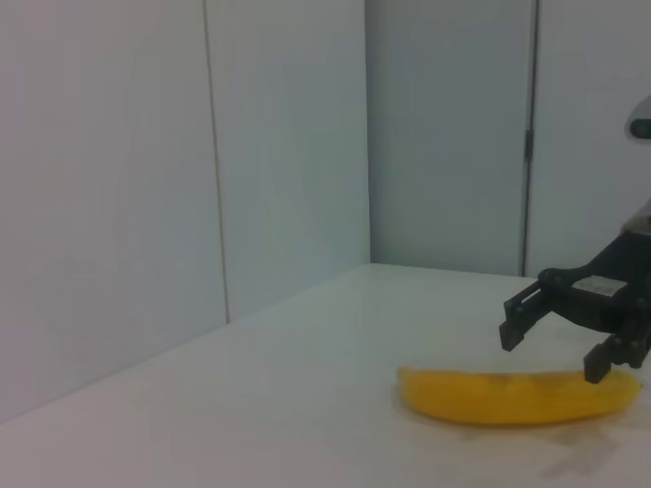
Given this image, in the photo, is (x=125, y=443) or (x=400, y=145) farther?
(x=400, y=145)

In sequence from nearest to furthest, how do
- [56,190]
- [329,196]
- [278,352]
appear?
[56,190], [278,352], [329,196]

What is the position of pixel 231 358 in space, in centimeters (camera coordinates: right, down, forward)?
(-8.5, 10.9, 60.5)

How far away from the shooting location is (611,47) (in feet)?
2.530

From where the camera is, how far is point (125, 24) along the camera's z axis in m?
0.540

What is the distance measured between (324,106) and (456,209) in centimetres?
25.3

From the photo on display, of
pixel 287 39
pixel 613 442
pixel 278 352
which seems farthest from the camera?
pixel 287 39

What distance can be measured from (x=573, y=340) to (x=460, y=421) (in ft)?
0.739

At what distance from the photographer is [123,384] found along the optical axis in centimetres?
55.5

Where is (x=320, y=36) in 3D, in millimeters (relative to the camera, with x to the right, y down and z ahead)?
(3, -275, 810)

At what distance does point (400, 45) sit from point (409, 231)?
279mm

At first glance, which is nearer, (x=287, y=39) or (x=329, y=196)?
(x=287, y=39)

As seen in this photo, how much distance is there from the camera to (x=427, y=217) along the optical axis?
95.2 centimetres

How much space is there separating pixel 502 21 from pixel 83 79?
0.566 meters

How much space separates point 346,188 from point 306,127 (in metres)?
0.143

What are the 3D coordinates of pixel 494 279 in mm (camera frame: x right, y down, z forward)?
(246, 45, 870)

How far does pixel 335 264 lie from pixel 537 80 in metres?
0.373

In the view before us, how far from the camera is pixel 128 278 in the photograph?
57.8 centimetres

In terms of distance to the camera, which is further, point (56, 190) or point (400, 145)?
point (400, 145)

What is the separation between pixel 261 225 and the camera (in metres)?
0.746

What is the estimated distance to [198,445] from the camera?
1.450ft

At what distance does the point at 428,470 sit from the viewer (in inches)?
15.69

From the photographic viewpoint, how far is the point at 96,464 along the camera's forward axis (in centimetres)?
42.3
